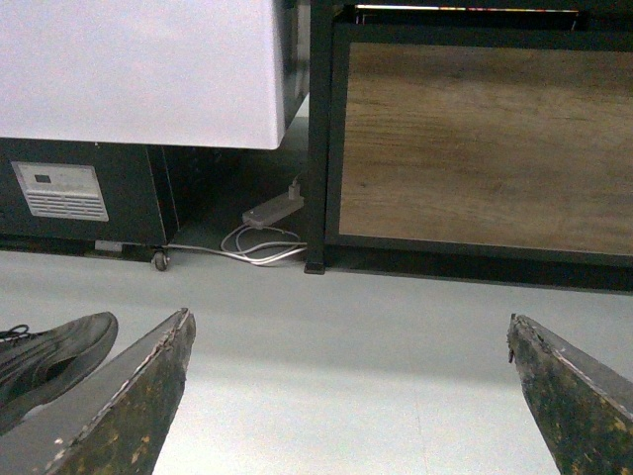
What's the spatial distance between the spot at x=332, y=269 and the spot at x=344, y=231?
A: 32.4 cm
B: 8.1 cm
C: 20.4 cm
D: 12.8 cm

D

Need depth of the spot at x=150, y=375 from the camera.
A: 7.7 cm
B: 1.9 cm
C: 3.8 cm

A

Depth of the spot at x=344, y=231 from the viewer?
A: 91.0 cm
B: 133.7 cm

A

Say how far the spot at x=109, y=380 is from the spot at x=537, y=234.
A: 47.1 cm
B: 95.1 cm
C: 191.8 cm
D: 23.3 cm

B

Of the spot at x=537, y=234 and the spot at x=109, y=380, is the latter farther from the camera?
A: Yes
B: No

B

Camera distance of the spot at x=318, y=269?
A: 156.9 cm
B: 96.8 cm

B

